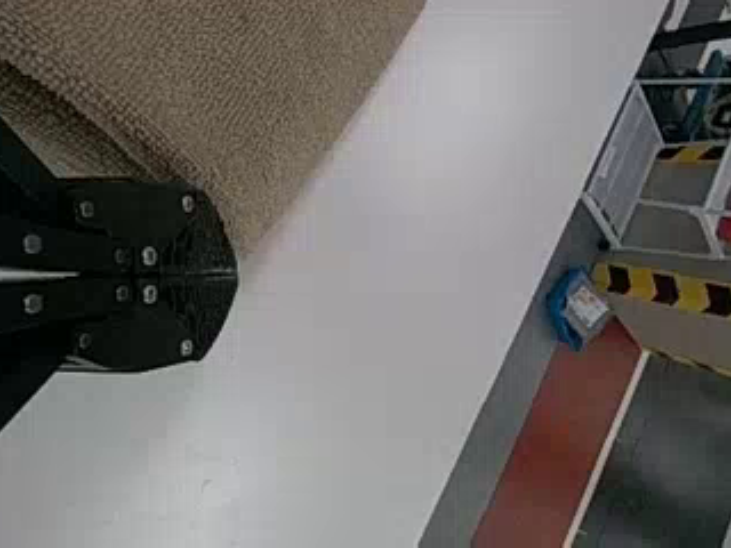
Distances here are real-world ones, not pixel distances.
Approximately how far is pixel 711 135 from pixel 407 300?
2.363 metres

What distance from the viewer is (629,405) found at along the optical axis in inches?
103.21

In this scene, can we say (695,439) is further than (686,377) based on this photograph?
Yes

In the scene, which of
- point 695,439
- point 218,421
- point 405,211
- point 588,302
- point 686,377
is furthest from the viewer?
point 695,439

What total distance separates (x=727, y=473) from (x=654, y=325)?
3.373 metres

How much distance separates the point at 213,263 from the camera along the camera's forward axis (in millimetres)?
185

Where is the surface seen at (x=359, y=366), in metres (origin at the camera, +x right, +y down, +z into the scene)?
(-0.003, 0.057, 0.307)

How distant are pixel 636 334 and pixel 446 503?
1310 millimetres

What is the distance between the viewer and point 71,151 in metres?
0.187

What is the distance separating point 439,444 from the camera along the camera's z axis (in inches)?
14.49

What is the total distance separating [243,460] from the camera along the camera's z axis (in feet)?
0.885

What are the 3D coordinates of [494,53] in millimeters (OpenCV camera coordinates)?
(88, -150, 329)

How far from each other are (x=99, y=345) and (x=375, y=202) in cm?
18.4

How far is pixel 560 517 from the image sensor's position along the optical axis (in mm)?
2353

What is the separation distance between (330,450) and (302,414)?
3.5cm

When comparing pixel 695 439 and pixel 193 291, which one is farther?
pixel 695 439

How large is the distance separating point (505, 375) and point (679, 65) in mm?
1622

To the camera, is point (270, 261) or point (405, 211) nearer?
point (270, 261)

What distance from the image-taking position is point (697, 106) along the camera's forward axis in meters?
2.087

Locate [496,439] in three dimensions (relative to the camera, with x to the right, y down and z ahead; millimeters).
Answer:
(512, 644, 1893)

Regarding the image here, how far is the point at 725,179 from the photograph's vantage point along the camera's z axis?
1566 millimetres

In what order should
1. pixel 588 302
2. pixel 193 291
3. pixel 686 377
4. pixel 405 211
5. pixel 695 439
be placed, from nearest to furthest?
pixel 193 291
pixel 405 211
pixel 588 302
pixel 686 377
pixel 695 439

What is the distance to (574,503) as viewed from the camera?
95.33 inches
